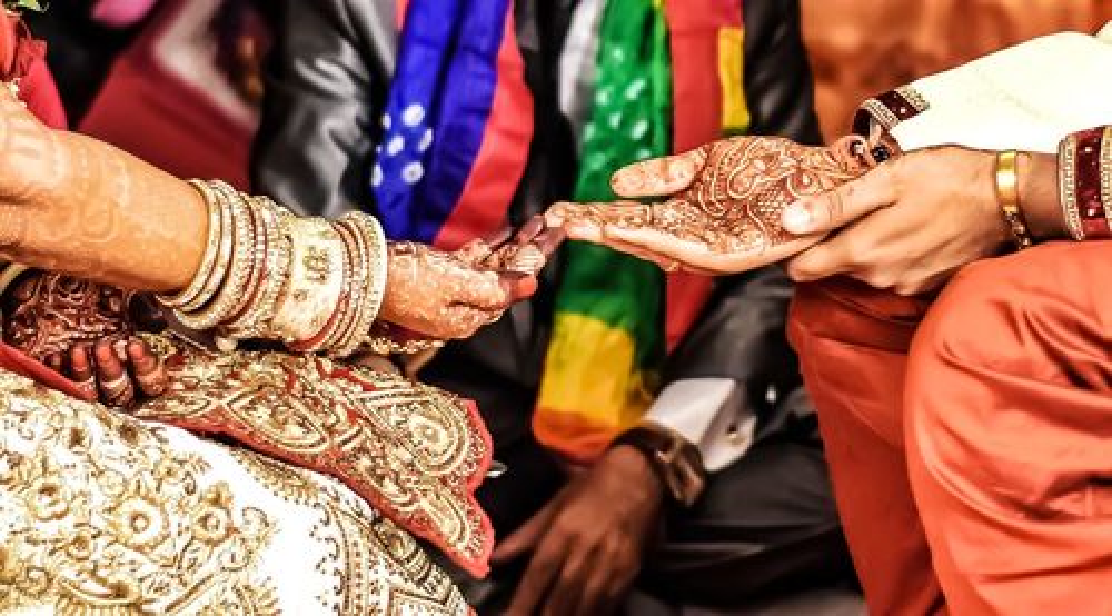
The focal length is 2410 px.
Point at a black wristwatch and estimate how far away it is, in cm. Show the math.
Location: (668, 459)
Edge pixels: (637, 425), (701, 494)
Size in pixels = √((701 − 637)² + (494 − 425)²) = 94 px
Real size ≈ 6.6 cm
Distance = focal length × real size / size in pixels = 2410 × 6.6 / 94 = 169.2 cm
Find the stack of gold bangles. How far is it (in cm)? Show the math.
Location: (283, 276)
Edge pixels: (201, 265), (383, 290)
Size in pixels = √((383 − 201)² + (290 − 265)²) = 184 px
Real size ≈ 9.4 cm
Distance = focal length × real size / size in pixels = 2410 × 9.4 / 184 = 123.1 cm
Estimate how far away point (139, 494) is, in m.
1.140
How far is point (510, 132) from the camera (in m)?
1.682
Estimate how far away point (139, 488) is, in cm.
114.1
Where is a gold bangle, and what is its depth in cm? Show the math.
Location: (234, 270)
Edge pixels: (210, 328), (245, 205)
Size in pixels = √((245 − 210)² + (328 − 205)²) = 128 px
Real size ≈ 6.4 cm
Distance = focal length × real size / size in pixels = 2410 × 6.4 / 128 = 120.5 cm
